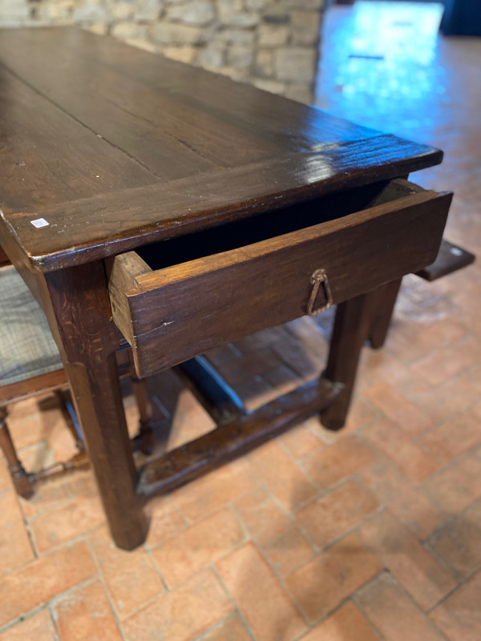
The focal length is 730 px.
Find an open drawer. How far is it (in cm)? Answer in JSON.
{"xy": [268, 268], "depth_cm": 111.7}
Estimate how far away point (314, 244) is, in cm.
114.2
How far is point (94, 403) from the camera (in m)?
1.289
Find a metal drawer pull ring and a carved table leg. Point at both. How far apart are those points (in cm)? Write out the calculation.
Metal drawer pull ring: pixel (316, 285), depth ≈ 119.0 cm
Carved table leg: pixel (96, 390), depth ≈ 126.6 cm
Gap in the image plane ≈ 41.5 cm
Depth gap = 126.6 - 119.0 = 7.6 cm
Total distance = √(gap in the image plane² + depth gap²) = √(41.5² + 7.6²) = 42.2 cm
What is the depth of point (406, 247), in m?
1.272
